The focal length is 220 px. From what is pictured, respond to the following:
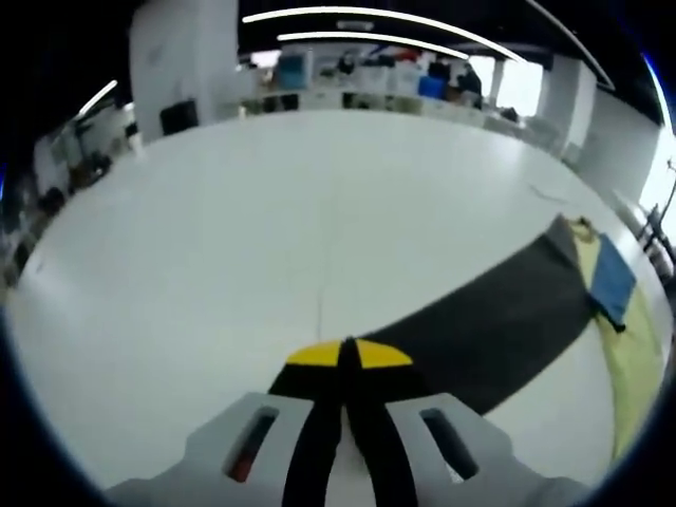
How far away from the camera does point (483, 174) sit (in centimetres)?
36.1

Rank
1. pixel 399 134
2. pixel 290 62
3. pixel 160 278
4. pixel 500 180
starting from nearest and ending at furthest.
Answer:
pixel 160 278 < pixel 500 180 < pixel 399 134 < pixel 290 62

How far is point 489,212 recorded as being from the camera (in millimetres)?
264

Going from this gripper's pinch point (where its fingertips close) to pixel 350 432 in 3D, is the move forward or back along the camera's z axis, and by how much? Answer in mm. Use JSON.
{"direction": "back", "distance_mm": 29}

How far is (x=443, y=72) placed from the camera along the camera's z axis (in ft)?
10.52

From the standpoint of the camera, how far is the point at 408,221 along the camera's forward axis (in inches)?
9.34

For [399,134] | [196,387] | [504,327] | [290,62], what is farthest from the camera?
[290,62]

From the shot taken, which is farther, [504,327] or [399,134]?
[399,134]

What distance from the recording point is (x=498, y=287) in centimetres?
17.2

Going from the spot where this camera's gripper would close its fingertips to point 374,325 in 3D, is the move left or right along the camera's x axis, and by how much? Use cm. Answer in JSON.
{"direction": "right", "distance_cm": 2.2}

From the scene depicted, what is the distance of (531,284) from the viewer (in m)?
0.17

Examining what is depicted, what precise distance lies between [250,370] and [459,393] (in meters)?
0.14

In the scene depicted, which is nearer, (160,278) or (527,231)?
(160,278)

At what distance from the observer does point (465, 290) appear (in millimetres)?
171

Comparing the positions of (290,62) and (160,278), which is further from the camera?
(290,62)

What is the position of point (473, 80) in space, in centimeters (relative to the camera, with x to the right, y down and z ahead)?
(228.8, -299.2, 271.7)

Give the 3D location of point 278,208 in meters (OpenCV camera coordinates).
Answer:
(-0.078, -0.044, 0.246)

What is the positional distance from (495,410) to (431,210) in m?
0.22

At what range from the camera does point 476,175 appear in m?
0.35

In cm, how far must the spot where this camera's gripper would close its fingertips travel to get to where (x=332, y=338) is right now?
2.2

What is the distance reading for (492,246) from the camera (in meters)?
0.21

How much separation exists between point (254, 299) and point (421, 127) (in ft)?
2.18

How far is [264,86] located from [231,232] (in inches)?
91.79

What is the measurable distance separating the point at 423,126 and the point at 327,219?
57.3 cm

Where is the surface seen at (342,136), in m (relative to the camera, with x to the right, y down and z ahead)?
(-0.009, -0.241, 0.451)

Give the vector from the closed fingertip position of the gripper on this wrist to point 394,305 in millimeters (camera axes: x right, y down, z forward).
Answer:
(38, -6, 38)

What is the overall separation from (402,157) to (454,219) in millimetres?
183
